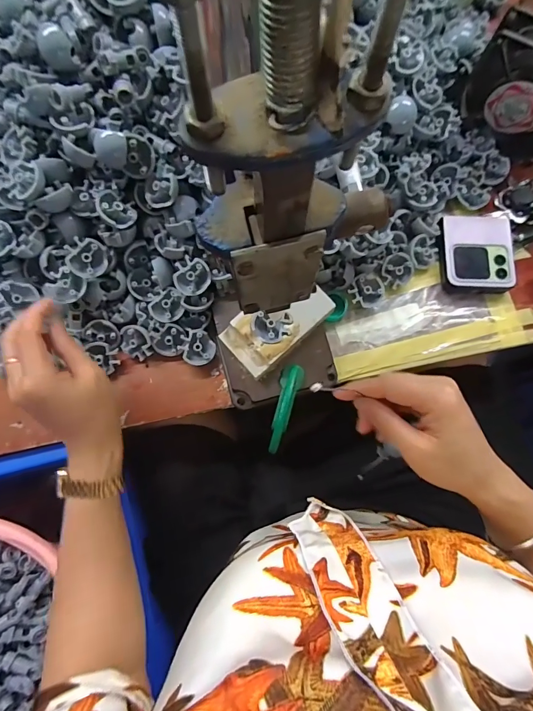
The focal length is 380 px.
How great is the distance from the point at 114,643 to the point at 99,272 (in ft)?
1.111

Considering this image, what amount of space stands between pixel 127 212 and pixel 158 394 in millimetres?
191

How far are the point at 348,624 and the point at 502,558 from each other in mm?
123

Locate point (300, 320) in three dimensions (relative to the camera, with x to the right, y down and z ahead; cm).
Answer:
(3.4, -3.5, 38.0)

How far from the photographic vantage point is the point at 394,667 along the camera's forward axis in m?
0.197

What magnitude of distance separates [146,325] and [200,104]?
313 mm

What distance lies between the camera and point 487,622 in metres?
0.218

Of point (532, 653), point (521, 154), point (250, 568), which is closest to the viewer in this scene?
point (532, 653)

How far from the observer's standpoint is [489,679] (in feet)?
0.626

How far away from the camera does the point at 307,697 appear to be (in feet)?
0.604

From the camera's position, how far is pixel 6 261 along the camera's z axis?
403mm

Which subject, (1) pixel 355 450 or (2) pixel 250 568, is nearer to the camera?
(2) pixel 250 568

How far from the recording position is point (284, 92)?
113mm

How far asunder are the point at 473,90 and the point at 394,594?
0.564m

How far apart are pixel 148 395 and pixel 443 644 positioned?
0.332 metres

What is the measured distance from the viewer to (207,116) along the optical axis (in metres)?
0.130

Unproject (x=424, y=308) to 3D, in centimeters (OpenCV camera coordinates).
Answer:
(18.1, -5.3, 44.0)

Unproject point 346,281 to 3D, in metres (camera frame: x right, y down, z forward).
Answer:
(0.087, -0.081, 0.420)

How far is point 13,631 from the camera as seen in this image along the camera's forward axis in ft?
1.404

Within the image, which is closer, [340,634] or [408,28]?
[340,634]

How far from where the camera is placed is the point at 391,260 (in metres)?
0.437

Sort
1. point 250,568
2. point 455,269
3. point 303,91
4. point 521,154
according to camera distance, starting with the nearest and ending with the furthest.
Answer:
1. point 303,91
2. point 250,568
3. point 455,269
4. point 521,154

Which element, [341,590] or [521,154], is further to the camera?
[521,154]
